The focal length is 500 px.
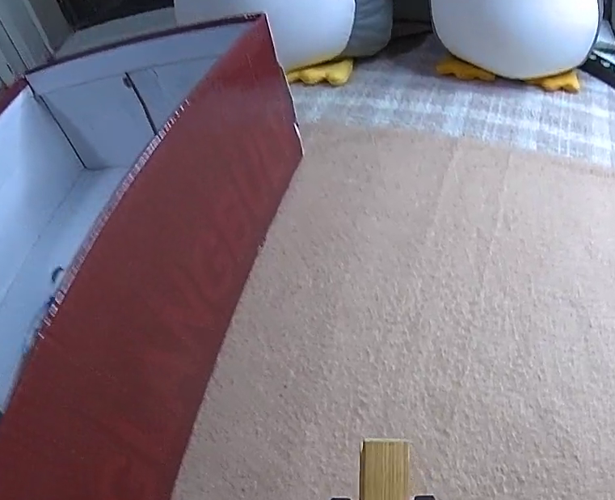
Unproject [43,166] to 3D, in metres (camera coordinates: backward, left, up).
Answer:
(-0.335, 0.196, 0.074)

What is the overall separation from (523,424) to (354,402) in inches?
2.87

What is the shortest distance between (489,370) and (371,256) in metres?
0.085

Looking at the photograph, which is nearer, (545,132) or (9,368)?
(9,368)

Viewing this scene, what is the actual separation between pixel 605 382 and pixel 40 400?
0.718 feet

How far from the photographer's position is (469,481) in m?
0.172

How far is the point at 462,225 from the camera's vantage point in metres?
0.257

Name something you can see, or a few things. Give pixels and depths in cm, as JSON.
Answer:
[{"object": "tan felt table cover", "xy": [581, 324], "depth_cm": 20.5}, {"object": "dark red box", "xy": [111, 389], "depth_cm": 16.1}]

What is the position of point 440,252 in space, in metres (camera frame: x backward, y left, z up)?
(-0.247, -0.066, 0.000)

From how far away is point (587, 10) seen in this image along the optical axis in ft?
0.917

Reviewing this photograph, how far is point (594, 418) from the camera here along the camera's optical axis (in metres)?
0.175

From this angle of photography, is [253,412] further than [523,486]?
Yes

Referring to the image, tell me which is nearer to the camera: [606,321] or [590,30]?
[606,321]

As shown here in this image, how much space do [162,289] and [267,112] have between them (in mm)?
116

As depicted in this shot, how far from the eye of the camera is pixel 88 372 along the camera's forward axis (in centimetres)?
15.0

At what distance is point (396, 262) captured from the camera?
0.249 m

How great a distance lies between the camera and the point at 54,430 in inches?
5.25

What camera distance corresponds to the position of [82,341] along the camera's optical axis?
14.8 cm
